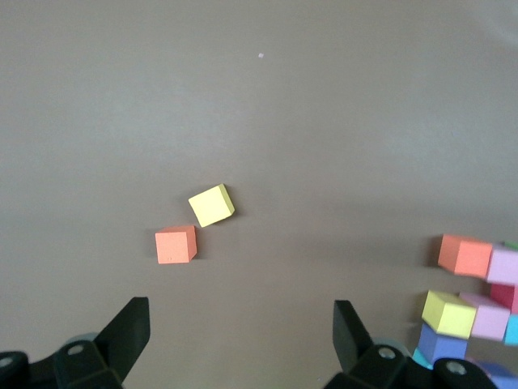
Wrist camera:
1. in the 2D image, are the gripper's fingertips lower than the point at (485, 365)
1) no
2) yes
1)
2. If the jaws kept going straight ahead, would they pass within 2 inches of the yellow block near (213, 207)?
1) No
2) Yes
1)
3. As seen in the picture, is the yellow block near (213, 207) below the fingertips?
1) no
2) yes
1)
